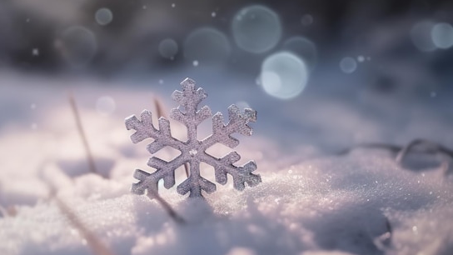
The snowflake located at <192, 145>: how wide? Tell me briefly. 3.8cm wide.
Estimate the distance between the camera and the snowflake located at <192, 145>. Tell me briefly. Approximately 20.7cm.
